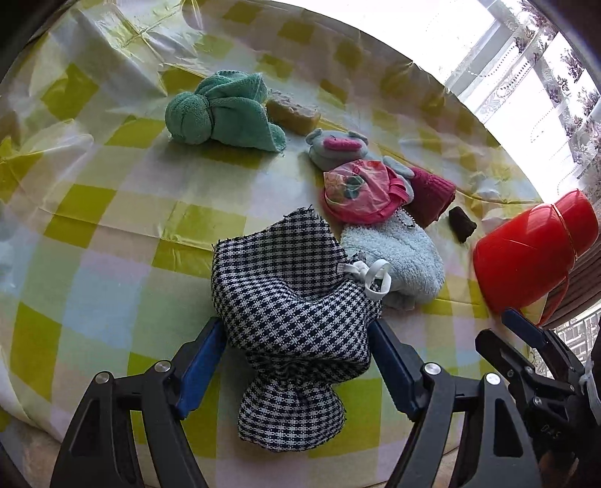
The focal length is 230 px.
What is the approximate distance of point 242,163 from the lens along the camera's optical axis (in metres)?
0.195

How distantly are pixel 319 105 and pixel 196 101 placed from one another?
9.09 inches

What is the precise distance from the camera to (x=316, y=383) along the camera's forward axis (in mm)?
96

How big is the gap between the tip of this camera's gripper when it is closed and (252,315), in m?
0.040

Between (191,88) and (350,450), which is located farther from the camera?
(191,88)

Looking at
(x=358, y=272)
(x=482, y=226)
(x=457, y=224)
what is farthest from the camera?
(x=482, y=226)

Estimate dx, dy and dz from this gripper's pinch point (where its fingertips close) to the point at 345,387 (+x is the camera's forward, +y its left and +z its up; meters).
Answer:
(0.004, -0.033, -0.050)

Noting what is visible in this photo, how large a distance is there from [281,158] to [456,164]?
0.407 meters

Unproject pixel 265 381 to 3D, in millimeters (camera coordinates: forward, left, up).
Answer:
(95, 14, -56)

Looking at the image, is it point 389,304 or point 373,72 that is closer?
point 389,304

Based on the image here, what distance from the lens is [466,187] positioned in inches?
14.79

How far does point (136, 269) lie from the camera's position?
0.401ft

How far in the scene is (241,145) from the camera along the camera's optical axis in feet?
0.637

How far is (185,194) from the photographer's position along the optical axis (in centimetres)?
15.9

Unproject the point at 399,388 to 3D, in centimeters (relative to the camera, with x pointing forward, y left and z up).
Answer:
(7.1, -3.9, -4.9)

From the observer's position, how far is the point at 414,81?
32.8 cm

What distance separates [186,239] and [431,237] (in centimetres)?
26.6

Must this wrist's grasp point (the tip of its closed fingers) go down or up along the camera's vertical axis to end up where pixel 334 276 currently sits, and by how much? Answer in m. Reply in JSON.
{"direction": "up", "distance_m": 0.026}

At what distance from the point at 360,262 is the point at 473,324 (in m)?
0.220

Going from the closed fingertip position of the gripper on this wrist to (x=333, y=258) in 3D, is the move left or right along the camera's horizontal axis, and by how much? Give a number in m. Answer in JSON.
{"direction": "right", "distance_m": 0.020}

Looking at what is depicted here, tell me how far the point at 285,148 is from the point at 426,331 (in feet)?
0.754

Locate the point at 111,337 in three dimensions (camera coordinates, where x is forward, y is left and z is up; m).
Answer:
(0.098, 0.108, -0.046)

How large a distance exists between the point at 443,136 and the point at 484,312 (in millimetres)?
383

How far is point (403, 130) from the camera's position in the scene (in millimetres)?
366

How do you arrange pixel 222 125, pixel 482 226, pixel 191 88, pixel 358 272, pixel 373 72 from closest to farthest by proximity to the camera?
pixel 358 272 < pixel 222 125 < pixel 191 88 < pixel 373 72 < pixel 482 226

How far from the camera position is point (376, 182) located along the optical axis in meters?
0.188
